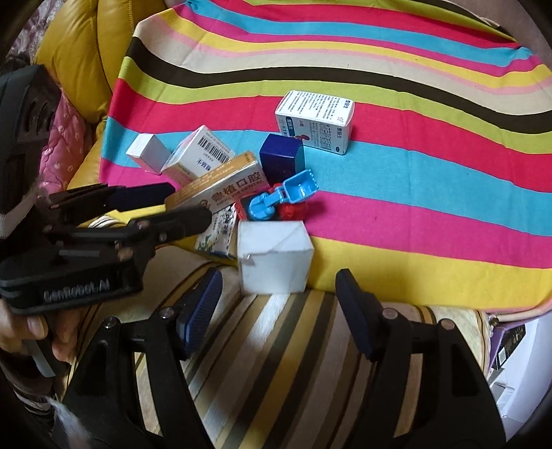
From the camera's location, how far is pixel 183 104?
286mm

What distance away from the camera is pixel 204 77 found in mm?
306

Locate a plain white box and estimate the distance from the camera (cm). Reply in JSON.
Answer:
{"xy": [274, 258], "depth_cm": 11.6}

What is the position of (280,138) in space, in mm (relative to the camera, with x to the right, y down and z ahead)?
(1, -58, 153)

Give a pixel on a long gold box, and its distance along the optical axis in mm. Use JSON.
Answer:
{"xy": [221, 189], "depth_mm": 146}

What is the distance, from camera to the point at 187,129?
0.846ft

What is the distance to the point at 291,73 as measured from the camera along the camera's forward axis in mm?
263

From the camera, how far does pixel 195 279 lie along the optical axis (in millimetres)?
141

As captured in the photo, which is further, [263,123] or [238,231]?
[263,123]

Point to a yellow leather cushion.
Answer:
(75, 52)

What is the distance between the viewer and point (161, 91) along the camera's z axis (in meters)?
0.290

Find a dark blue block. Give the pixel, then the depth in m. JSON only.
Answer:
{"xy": [280, 158], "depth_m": 0.148}

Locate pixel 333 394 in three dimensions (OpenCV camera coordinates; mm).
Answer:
(27, 89, 75)

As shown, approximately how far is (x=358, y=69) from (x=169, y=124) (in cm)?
29.9

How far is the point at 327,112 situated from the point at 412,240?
12.9 centimetres

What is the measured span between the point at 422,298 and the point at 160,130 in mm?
386

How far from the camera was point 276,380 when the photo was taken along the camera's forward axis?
0.274 feet

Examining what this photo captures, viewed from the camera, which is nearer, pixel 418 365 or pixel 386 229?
pixel 418 365

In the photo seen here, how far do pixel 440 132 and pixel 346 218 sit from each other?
0.167m

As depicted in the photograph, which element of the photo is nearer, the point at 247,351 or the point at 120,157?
the point at 247,351

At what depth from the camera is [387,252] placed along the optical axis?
0.152 metres

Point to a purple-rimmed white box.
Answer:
(516,362)
